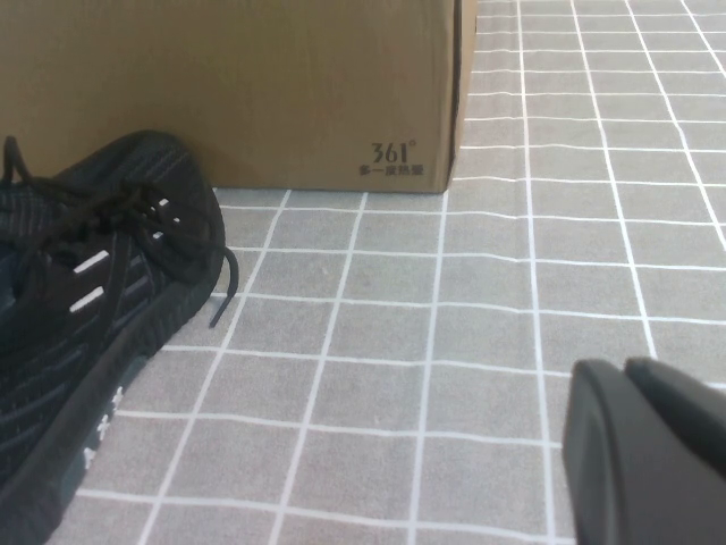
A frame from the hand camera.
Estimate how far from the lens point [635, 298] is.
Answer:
33 cm.
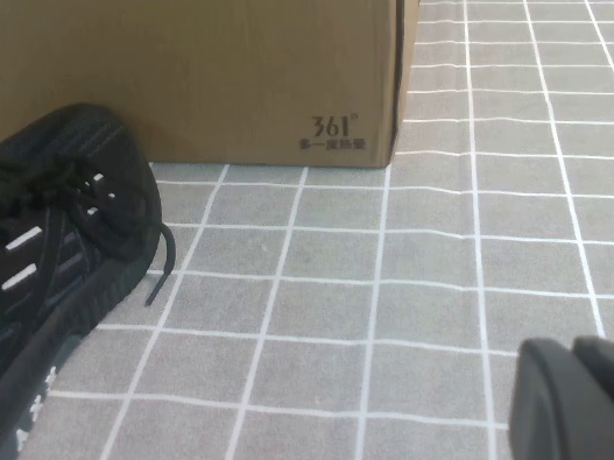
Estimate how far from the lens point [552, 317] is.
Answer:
31 cm.
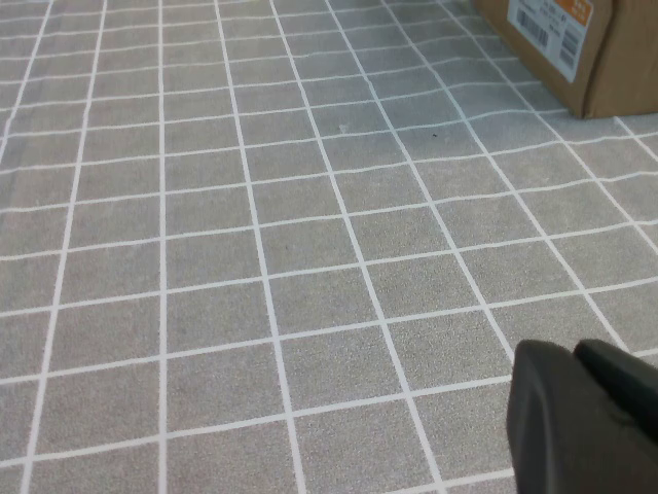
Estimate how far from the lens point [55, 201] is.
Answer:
35 cm.
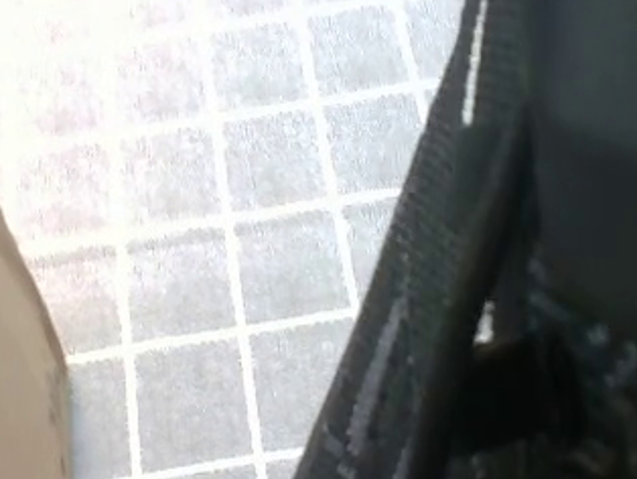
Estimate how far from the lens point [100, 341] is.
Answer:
42 cm.
